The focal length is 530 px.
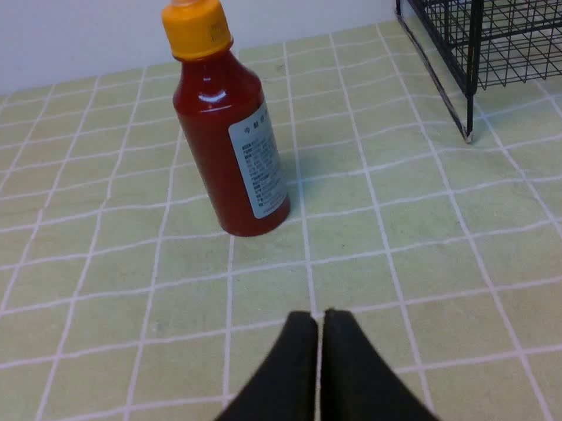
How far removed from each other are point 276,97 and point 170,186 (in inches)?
5.15

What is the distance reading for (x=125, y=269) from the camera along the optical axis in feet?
1.08

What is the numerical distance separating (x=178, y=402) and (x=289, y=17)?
39.2cm

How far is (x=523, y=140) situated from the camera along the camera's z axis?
1.172 ft

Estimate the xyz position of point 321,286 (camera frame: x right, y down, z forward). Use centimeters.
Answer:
(2.2, 4.2, 29.5)

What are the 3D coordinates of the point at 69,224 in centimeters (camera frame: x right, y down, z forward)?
(-14.3, 1.0, 36.9)

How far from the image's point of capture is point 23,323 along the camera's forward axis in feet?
1.01

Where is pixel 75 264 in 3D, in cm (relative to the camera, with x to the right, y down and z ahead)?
(-12.8, 3.4, 33.9)

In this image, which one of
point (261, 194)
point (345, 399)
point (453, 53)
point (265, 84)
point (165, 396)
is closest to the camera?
point (345, 399)

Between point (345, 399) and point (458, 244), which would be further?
point (458, 244)

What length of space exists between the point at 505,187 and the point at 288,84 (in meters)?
0.22

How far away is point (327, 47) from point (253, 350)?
33.8 centimetres

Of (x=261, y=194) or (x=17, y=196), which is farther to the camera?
(x=17, y=196)

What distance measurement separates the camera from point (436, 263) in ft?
0.96

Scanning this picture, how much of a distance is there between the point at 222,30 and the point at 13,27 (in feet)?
1.17

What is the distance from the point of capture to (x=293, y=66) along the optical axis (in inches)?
19.50

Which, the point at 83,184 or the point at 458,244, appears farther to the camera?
the point at 83,184

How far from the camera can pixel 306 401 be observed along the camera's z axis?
0.261ft

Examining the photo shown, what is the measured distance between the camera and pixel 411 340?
10.18 inches

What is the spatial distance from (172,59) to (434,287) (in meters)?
0.38

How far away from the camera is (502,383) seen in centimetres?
23.4

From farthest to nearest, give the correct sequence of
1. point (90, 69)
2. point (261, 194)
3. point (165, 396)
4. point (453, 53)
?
point (90, 69) → point (453, 53) → point (261, 194) → point (165, 396)

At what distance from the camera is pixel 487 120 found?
1.251 ft
